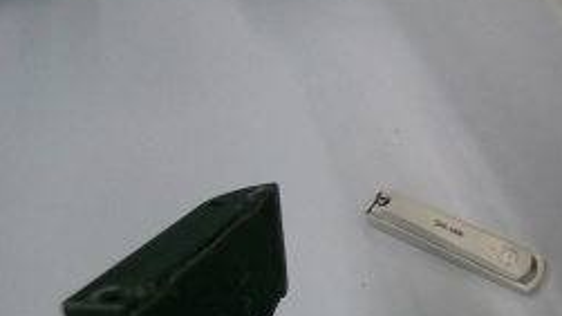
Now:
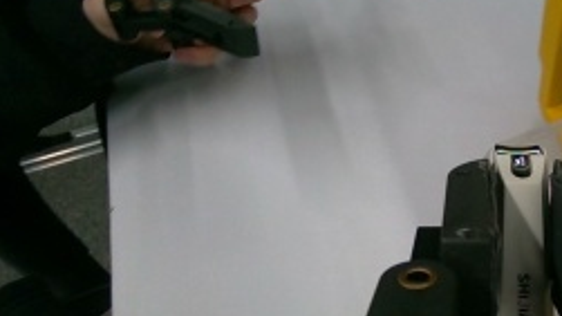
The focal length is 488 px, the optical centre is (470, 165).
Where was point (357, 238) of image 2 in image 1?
[333, 68]
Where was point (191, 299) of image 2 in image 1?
[99, 154]
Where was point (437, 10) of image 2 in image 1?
out of view
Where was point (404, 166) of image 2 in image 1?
out of view
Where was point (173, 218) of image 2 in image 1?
[74, 68]
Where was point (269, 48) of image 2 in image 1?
out of view
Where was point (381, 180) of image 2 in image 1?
[360, 8]
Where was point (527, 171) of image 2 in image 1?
moved
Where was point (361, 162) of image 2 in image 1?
out of view
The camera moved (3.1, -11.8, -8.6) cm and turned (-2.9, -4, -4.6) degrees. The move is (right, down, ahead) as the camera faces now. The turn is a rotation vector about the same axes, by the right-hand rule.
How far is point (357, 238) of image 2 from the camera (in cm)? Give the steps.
Same point in image 1: (333, 68)
Lens distortion: small
Corrected for the turn = (333, 68) rotated by (2.9, 4, 4.6) degrees = (377, 35)
Parallax in y = 35 - 238 = -203 px
Pixels from centre = 35 - 165 = -130 px
Depth = (focal length * move down - pixels from centre * move ahead) / parallax = (488 * (-11.8) - (-130) * (-8.6)) / (-203) = (-5758.4 - 1118) / (-203) = -6876.4 / (-203) = 33.9 cm
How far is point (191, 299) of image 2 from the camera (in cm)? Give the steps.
Same point in image 1: (99, 154)
Lens distortion: small
Corrected for the turn = (99, 154) rotated by (2.9, 4, 4.6) degrees = (152, 103)
Parallax in y = 103 - 299 = -196 px
Pixels from centre = 103 - 165 = -62 px
Depth = (focal length * move down - pixels from centre * move ahead) / parallax = (488 * (-11.8) - (-62) * (-8.6)) / (-196) = (-5758.4 - 533.2) / (-196) = -6291.6 / (-196) = 32.1 cm
